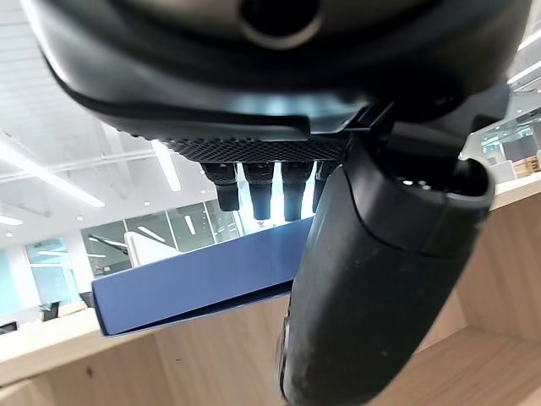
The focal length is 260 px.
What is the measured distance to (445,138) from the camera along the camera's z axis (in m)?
0.054

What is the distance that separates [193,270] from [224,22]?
14.0 cm

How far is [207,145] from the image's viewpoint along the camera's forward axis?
0.077 meters

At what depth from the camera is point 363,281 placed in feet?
0.204

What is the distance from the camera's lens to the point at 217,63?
0.046m

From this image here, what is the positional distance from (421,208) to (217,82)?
0.157 feet

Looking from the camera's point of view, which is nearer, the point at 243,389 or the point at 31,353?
the point at 31,353

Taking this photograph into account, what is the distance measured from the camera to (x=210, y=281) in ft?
0.510

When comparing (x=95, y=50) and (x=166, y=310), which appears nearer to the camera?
(x=95, y=50)

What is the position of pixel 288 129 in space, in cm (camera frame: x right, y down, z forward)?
(0.1, -2.0, 6.2)

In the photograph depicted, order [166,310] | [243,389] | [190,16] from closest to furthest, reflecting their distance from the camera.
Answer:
[190,16]
[166,310]
[243,389]

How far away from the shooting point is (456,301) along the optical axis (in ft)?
1.756

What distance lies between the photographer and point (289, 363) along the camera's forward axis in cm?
8.7

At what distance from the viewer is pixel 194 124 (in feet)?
0.202

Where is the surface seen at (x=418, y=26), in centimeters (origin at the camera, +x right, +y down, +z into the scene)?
(2.2, -3.0, 4.1)

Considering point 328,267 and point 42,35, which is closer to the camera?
point 42,35

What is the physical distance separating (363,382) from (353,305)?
0.096 feet

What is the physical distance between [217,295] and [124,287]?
56 millimetres

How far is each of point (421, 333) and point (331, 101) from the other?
6.4 centimetres

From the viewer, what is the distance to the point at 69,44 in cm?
4.2

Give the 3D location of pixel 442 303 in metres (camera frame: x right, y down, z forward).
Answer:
(0.040, 0.023, 0.065)

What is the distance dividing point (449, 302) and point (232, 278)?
54.6cm

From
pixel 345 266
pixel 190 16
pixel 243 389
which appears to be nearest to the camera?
pixel 190 16
